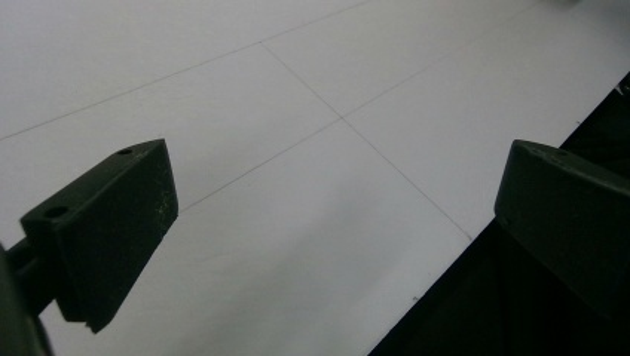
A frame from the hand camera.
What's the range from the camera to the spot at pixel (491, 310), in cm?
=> Approx. 16.3 cm.
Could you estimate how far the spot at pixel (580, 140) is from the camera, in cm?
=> Approx. 23.6 cm.
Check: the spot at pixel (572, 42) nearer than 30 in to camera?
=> Yes.
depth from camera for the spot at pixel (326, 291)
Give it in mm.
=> Approx. 152 mm.
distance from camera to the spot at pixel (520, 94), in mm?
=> Approx. 253 mm.
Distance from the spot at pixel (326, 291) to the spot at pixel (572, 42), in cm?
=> Approx. 34.0 cm.
